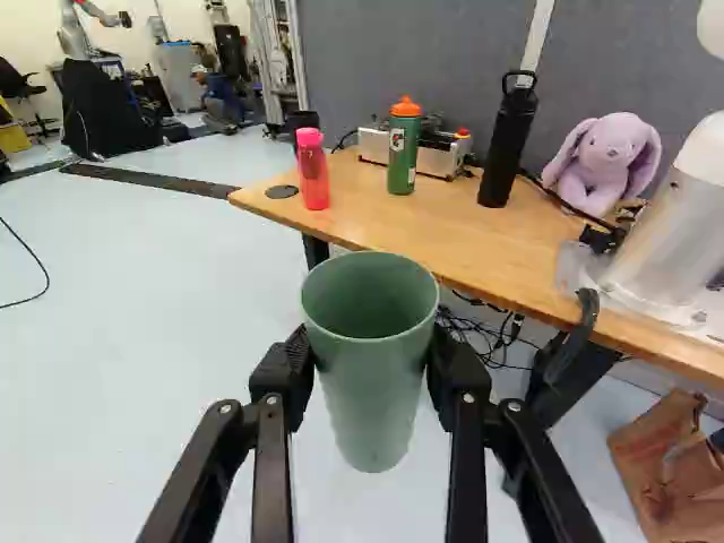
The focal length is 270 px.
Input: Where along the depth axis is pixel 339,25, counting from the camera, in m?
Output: about 0.903 m
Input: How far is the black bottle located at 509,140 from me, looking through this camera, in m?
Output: about 0.559 m
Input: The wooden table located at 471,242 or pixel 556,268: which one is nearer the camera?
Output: pixel 556,268
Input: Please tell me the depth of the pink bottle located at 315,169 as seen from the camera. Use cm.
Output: about 59.2 cm
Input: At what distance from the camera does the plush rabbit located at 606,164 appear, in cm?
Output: about 54.6 cm
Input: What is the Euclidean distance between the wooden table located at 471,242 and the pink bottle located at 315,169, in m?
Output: about 0.370 m
